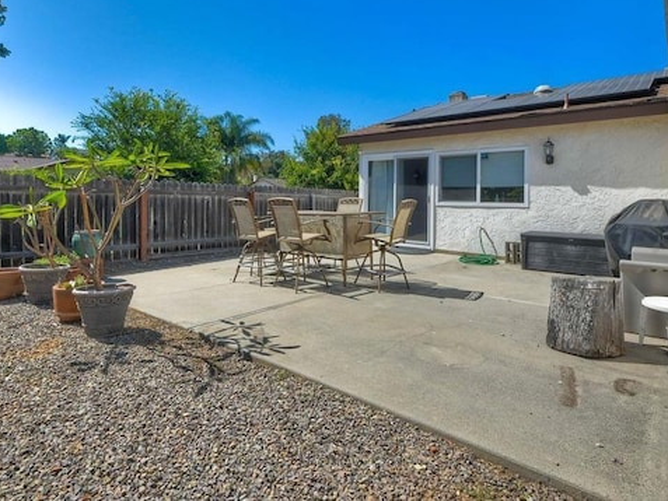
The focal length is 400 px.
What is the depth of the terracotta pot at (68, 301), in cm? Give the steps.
Opposite edges: (57, 284), (70, 323)
Real size ≈ 39.8 cm
Size in the image = √((70 - 57)² + (323 - 284)²) = 41 px
Distance from the camera = focal length · real size / size in the image = 400 · 39.8 / 41 = 388.3 cm
